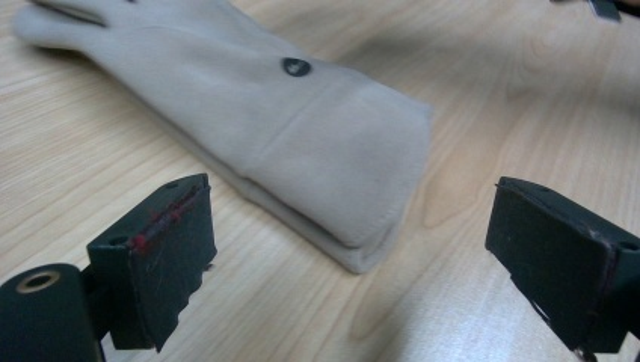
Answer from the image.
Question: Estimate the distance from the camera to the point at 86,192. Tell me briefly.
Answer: It's about 13.8 centimetres away.

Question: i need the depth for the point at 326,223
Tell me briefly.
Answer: Roughly 13.2 centimetres from the viewpoint.

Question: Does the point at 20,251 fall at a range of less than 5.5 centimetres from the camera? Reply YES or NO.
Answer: NO

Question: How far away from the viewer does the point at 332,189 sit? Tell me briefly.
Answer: Estimated at 13.3 centimetres.

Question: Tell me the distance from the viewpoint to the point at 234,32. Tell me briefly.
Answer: Its depth is about 17.6 centimetres.

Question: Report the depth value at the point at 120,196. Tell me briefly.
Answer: Roughly 13.8 centimetres.

